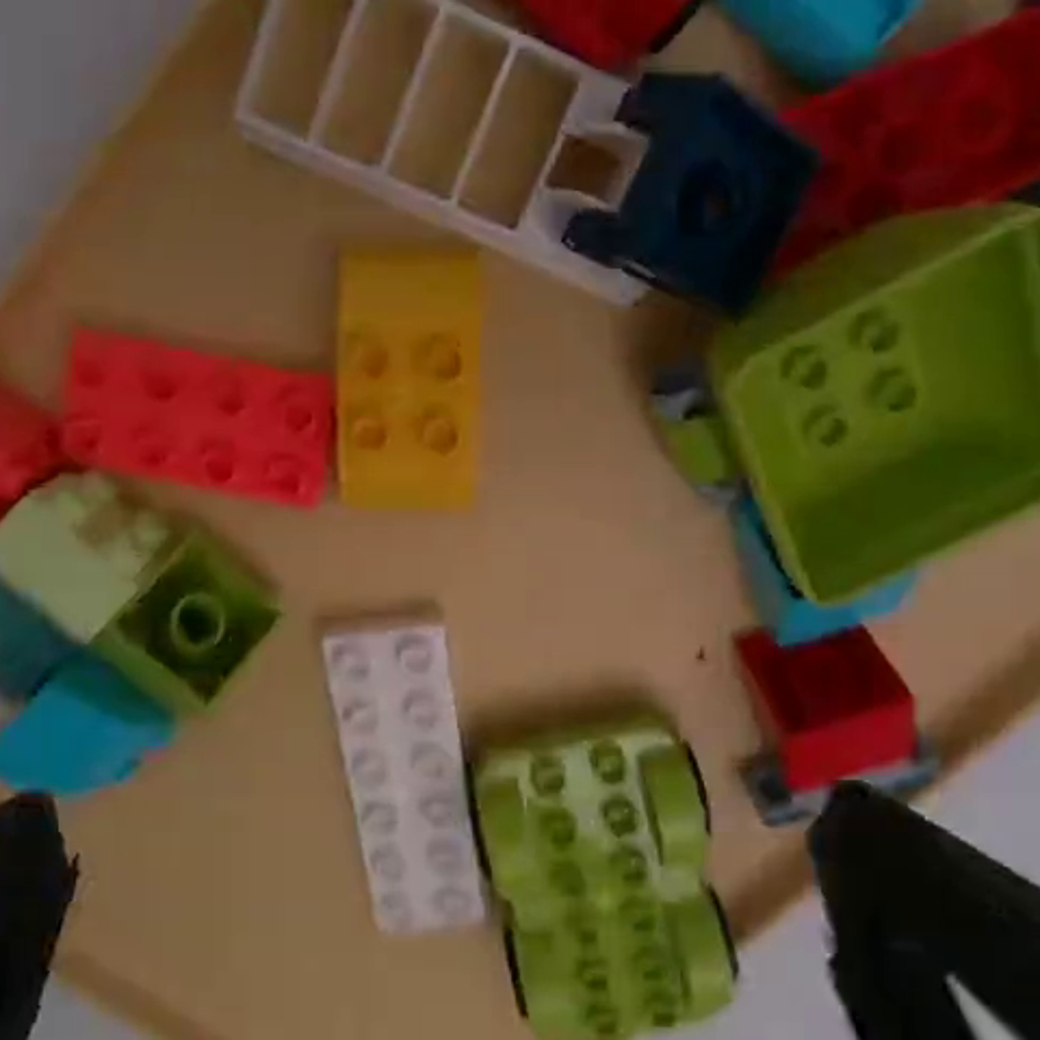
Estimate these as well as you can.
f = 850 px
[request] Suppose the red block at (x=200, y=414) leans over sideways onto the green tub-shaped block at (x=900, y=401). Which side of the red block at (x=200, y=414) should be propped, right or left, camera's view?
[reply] Right
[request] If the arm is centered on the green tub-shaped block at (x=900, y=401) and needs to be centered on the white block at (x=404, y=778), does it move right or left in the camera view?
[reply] Left
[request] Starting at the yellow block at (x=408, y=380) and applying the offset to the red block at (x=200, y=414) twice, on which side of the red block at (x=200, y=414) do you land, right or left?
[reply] Left
